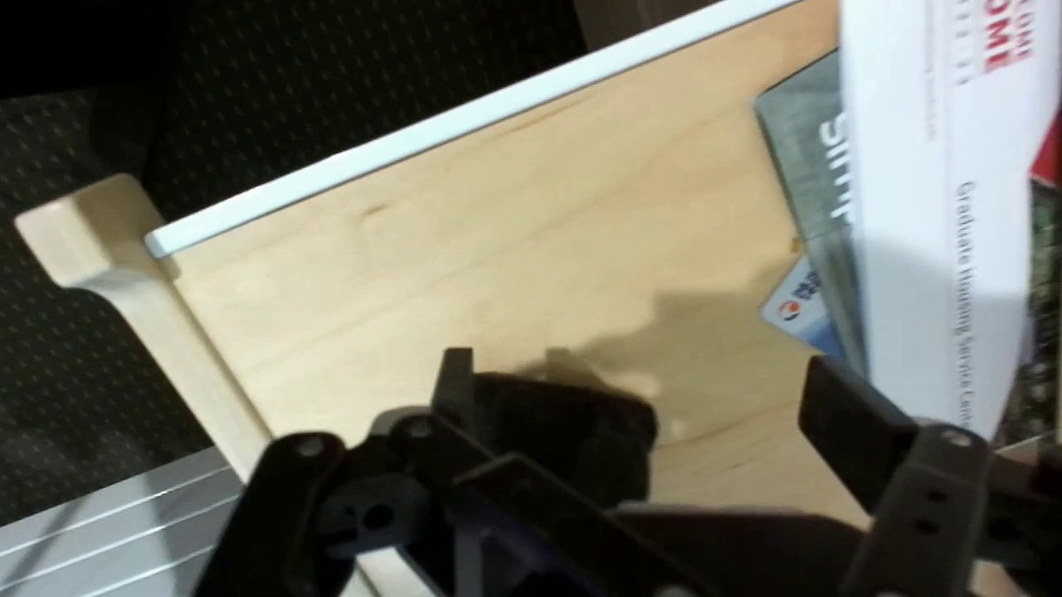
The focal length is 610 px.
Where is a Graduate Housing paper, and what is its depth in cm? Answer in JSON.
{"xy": [937, 208], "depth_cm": 21.7}
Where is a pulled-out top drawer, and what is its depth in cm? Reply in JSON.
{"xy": [497, 248], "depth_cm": 22.0}
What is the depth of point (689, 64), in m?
0.20
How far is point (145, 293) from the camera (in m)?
0.21
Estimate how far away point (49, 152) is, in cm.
78.5
